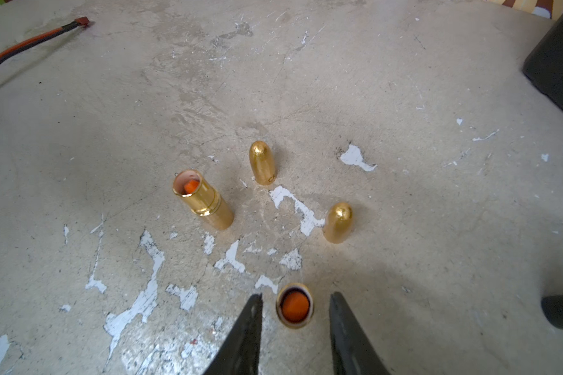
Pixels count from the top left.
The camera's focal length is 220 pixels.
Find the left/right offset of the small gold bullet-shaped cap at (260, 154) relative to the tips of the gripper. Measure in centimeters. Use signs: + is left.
2.5
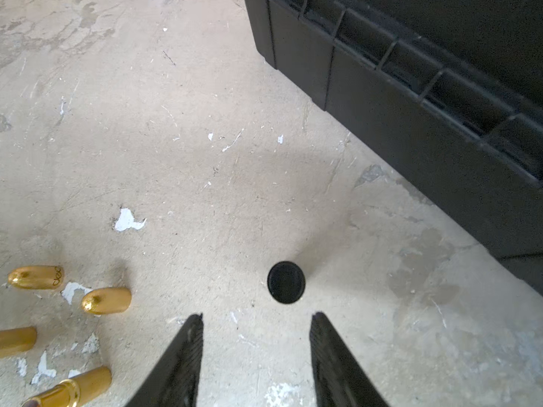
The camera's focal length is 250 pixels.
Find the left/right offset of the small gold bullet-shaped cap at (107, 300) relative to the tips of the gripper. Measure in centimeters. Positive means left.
11.4
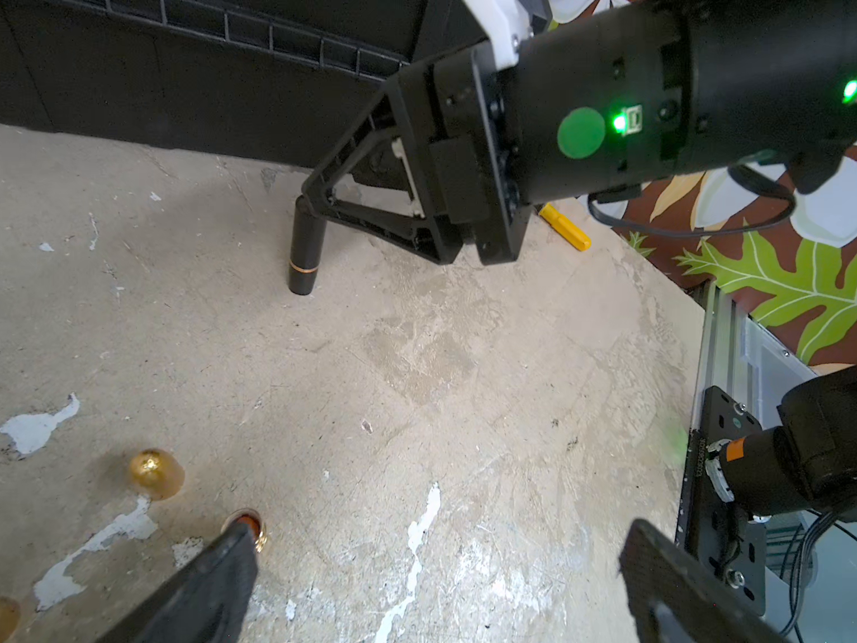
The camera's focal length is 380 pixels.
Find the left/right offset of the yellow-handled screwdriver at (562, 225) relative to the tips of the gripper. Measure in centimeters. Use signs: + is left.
-14.4
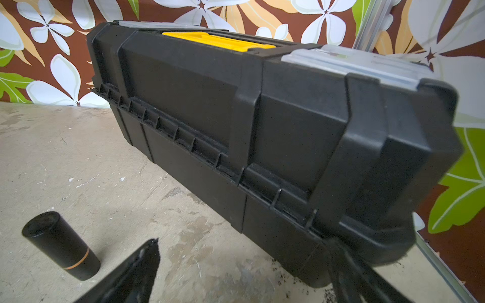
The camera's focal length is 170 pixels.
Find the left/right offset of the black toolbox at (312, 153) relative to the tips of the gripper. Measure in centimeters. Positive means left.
-4.2
